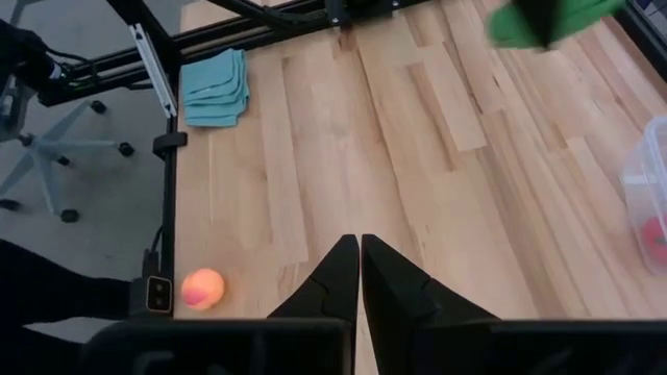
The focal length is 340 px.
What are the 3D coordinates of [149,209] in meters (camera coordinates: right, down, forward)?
(-0.813, 0.087, 1.515)

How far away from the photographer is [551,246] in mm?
407

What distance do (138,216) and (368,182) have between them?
1.39 m

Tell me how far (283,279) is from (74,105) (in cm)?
202.0

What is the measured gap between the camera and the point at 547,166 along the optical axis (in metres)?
0.45

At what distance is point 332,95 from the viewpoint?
556 millimetres

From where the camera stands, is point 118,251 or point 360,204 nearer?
point 360,204

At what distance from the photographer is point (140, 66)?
2.118 ft

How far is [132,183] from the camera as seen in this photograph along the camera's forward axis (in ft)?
5.23

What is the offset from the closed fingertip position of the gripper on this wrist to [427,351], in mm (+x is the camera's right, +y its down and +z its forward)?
(6, 8, -53)

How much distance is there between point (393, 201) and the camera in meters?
0.46

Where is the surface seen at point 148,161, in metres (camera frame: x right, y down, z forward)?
(-0.880, -0.138, 1.630)

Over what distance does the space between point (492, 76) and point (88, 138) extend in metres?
1.98

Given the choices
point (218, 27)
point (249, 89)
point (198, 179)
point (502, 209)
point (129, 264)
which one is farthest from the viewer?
point (129, 264)

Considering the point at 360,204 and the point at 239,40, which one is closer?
the point at 360,204

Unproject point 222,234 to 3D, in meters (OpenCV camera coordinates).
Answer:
(-0.156, 0.064, 0.488)

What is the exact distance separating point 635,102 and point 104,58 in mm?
901

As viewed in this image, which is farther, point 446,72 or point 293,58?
point 293,58

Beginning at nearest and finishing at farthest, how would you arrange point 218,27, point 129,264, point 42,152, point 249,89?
point 249,89, point 218,27, point 129,264, point 42,152

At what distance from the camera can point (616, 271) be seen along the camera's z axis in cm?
38.5

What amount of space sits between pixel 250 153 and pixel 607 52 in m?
0.56

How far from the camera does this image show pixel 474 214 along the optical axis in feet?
1.44

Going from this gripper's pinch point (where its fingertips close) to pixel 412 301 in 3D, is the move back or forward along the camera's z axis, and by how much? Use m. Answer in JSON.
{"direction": "back", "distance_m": 0.044}

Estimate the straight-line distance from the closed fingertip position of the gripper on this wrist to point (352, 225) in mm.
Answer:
353

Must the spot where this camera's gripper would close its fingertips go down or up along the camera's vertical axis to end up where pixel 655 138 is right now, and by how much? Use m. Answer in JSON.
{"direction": "up", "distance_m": 0.073}

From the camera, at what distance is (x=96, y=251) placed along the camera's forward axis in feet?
4.85

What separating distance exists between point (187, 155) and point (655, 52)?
0.71m
